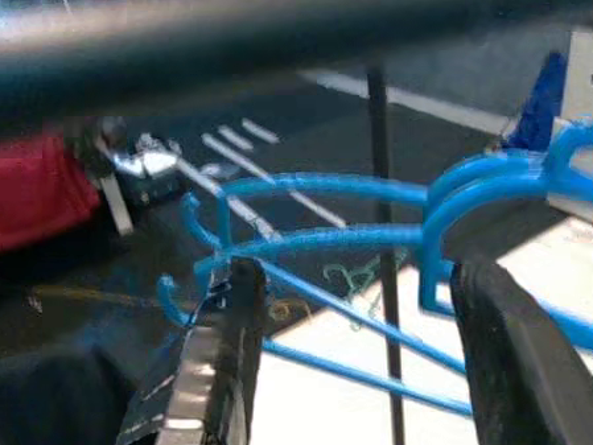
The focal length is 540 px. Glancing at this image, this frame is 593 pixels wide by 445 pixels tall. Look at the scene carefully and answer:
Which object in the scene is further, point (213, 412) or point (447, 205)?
point (447, 205)

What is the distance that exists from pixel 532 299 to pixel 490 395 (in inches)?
0.65

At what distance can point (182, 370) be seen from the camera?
0.233 ft

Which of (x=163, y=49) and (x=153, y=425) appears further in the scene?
(x=163, y=49)

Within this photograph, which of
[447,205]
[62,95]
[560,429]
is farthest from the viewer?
[447,205]

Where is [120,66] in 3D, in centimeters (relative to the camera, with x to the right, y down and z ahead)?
(-3.0, -2.7, 9.1)

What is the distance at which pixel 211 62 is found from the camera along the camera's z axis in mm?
97

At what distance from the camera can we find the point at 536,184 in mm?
147

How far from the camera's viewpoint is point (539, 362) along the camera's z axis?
7.1 cm

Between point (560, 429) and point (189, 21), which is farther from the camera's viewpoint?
point (189, 21)

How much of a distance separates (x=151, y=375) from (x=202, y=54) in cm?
5.6

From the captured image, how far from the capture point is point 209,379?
2.75 inches

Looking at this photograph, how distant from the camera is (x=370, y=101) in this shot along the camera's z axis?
0.580m

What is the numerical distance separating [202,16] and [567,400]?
0.274ft

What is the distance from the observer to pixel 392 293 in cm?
63.0

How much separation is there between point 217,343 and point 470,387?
0.146ft

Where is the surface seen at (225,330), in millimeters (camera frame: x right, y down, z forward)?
(-10, 16, 78)

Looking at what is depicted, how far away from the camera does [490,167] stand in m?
0.156

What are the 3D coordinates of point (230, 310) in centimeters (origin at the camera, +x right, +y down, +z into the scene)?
(-1.0, 1.4, 8.3)

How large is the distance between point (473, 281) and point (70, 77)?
77mm

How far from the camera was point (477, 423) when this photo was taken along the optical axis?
0.281 feet

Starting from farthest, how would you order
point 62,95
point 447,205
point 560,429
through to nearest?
1. point 447,205
2. point 62,95
3. point 560,429
